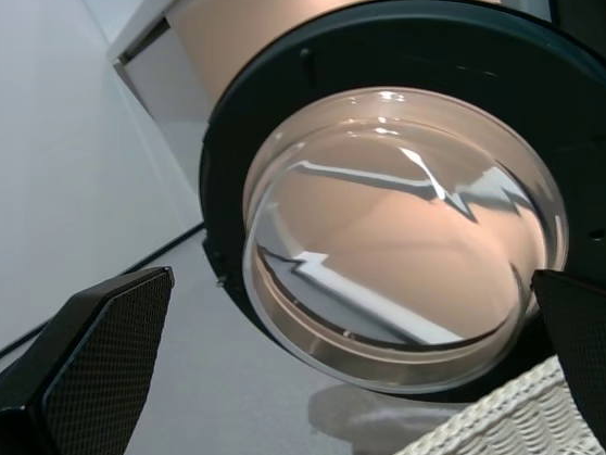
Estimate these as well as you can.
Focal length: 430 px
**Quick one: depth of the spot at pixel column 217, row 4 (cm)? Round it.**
70cm.

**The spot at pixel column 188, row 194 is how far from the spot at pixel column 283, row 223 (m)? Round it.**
1.46m.

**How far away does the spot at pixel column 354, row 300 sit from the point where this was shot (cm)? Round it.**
42cm.

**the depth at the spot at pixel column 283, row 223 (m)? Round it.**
0.39m.

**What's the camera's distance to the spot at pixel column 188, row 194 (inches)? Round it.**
69in.

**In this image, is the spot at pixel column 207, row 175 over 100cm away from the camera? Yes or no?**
No.

